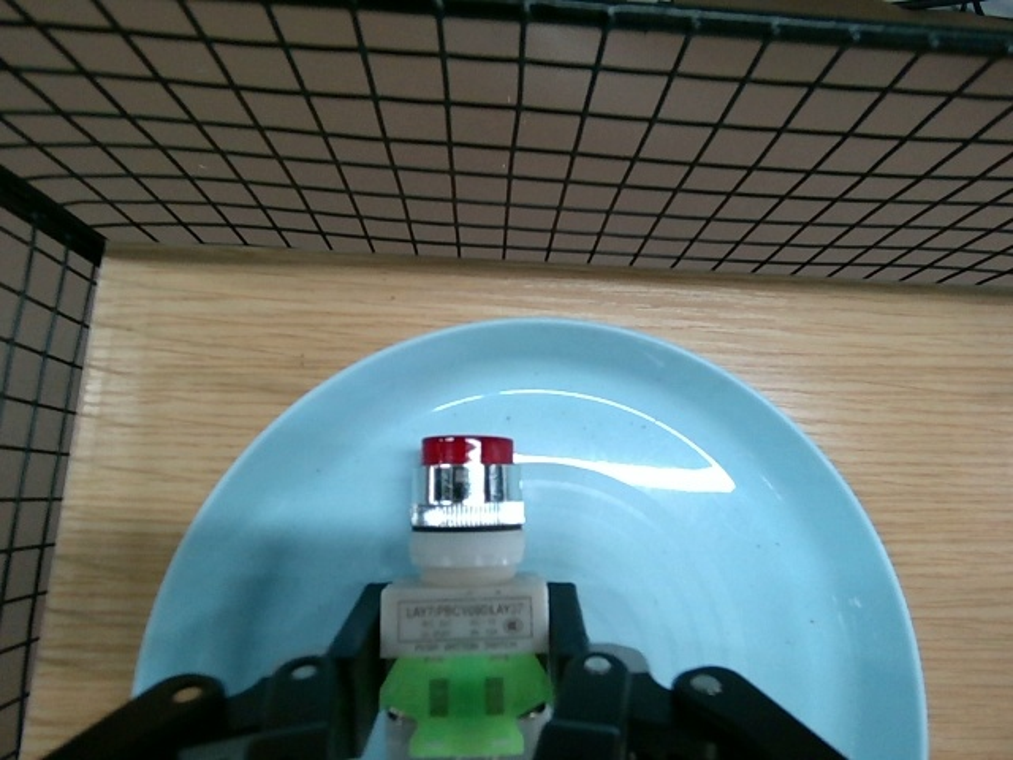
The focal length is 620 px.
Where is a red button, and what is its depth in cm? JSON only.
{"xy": [440, 450], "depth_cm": 14.6}
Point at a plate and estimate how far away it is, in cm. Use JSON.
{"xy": [713, 542], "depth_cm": 16.9}
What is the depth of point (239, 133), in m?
0.13
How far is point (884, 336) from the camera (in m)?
0.19
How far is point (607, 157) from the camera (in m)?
0.13
